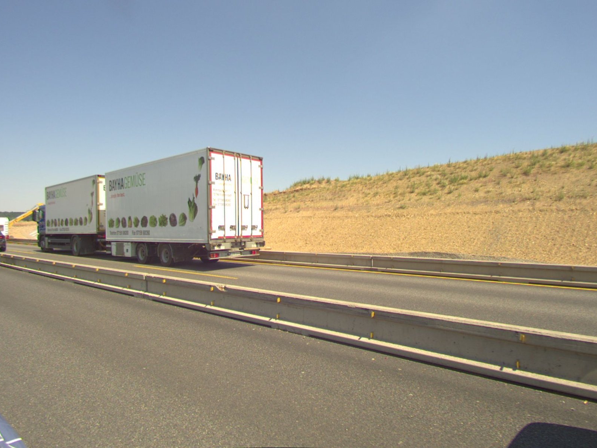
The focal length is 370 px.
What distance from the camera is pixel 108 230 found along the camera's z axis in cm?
1728

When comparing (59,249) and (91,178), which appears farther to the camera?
(59,249)

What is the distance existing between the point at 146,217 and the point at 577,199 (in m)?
34.6

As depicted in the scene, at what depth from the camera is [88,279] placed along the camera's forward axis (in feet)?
30.8

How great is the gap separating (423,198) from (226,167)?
129 feet

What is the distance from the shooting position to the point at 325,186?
7022cm

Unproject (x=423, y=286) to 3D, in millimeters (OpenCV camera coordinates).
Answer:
(2951, 1445, 8991)

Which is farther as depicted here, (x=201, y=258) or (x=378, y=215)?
(x=378, y=215)

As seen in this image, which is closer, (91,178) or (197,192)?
(197,192)

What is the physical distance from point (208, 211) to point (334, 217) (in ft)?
115

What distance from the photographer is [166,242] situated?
13.7 meters

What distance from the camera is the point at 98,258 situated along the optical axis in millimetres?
18912

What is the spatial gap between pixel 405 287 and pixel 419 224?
3059cm

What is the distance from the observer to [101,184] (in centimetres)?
1722

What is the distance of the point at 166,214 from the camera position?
540 inches

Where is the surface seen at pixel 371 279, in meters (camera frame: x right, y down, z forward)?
(2.01, 1.49, 10.41)

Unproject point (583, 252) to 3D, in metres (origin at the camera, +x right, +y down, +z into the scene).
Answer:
(20.00, 1.92, 27.25)

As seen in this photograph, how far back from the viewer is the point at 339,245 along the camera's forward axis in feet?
132

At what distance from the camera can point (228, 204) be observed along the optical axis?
11.8m

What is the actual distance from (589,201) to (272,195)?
3110 centimetres

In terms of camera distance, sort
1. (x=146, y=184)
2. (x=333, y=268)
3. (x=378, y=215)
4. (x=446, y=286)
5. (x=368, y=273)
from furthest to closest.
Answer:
(x=378, y=215), (x=146, y=184), (x=333, y=268), (x=368, y=273), (x=446, y=286)

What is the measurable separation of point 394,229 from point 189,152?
29.9m

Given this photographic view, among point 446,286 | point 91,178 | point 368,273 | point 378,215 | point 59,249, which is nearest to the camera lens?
point 446,286
